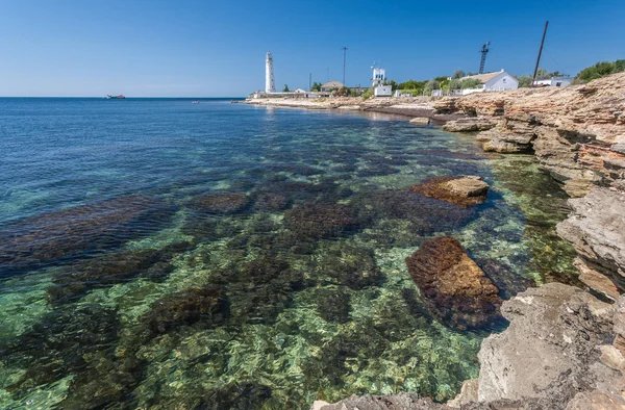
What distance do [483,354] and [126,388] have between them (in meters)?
6.74

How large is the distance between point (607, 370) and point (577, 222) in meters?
4.29

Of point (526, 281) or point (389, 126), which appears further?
point (389, 126)

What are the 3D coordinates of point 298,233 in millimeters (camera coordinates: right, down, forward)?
(-580, 1181, 11750)

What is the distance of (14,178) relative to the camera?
18.4 metres

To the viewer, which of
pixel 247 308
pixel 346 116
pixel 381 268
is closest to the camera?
pixel 247 308

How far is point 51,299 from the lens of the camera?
7.83 meters

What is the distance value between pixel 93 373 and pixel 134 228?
7143mm

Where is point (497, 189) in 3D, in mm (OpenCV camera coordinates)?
(10964, -896, 16906)

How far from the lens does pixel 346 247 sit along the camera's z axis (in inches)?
423

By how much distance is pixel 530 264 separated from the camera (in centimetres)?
952

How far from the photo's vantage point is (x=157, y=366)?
6020mm

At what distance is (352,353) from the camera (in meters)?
6.39

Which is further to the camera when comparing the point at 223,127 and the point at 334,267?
the point at 223,127

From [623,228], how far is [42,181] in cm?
2627

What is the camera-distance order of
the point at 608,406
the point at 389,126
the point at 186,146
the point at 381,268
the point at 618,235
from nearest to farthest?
the point at 608,406 → the point at 618,235 → the point at 381,268 → the point at 186,146 → the point at 389,126

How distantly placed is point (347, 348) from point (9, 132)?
55.2 meters

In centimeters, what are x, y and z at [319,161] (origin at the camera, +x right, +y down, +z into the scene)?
(58, -369, 2431)

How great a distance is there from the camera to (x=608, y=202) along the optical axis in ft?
21.7

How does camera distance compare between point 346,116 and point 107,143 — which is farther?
point 346,116

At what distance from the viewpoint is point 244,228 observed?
12.2m

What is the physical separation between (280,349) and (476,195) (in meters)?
13.3

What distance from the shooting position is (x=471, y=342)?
6637 millimetres
